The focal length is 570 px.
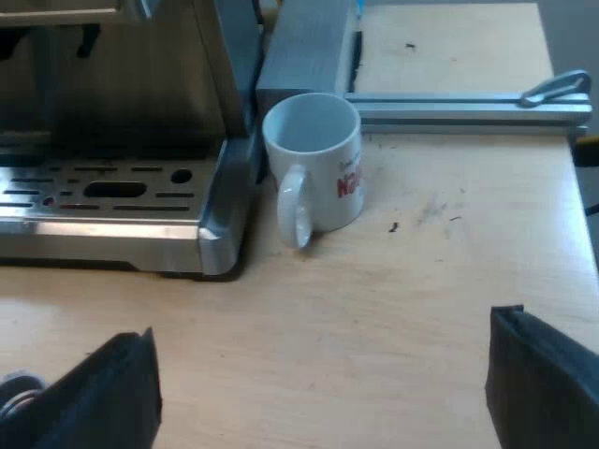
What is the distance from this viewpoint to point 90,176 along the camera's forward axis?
20.44 inches

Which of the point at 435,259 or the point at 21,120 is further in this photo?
the point at 21,120

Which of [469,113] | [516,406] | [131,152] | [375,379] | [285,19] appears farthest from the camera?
[285,19]

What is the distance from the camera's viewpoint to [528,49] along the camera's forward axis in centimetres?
68.1

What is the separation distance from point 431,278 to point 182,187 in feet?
0.743

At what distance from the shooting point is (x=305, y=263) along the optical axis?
50.1 centimetres

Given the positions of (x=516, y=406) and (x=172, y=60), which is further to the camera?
(x=172, y=60)

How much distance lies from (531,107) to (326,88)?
20.5 cm

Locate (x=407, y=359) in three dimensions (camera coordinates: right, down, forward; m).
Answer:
(0.075, 0.094, 0.431)

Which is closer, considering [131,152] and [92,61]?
[92,61]

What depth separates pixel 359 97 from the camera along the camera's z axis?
23.94 inches

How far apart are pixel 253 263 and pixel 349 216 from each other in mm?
97

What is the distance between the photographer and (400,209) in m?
0.533

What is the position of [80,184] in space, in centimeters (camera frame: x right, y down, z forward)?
(-20.2, -4.5, 51.2)

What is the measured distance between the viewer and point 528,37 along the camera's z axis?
2.284 ft

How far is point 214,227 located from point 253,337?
0.094 meters

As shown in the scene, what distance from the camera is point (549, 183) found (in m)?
0.536

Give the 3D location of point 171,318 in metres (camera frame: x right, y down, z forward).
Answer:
(-0.113, 0.070, 0.477)

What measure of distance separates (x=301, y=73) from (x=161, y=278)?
238 mm

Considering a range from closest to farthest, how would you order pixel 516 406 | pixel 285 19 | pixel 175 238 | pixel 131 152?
pixel 516 406, pixel 175 238, pixel 131 152, pixel 285 19

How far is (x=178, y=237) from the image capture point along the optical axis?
46.1 cm

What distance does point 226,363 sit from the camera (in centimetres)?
44.3

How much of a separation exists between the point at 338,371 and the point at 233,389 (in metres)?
0.079
